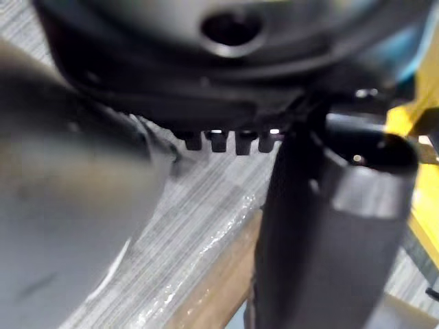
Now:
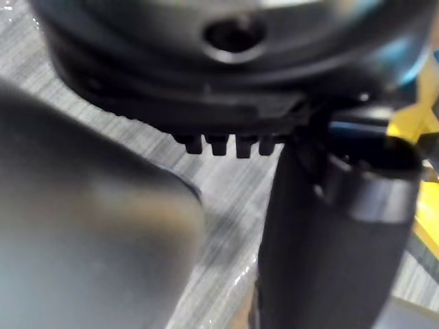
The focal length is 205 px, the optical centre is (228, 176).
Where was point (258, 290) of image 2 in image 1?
on the gripper
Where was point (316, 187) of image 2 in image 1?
on the gripper
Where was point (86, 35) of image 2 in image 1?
on the gripper
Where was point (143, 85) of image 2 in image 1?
on the gripper
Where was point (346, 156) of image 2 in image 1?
on the gripper
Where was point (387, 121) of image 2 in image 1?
on the gripper
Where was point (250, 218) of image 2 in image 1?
[230, 184]
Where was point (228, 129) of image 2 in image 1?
on the gripper
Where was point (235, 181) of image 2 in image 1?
hidden
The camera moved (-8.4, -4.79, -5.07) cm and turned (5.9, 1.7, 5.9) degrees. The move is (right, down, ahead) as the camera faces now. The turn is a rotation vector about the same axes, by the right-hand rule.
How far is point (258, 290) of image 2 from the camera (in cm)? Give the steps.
Same point in image 1: it moves with the camera, so can't triangulate
Depth by eye ≈ 7.3 cm
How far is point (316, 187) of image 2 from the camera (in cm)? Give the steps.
Same point in image 1: it moves with the camera, so can't triangulate
Depth by eye ≈ 4.5 cm
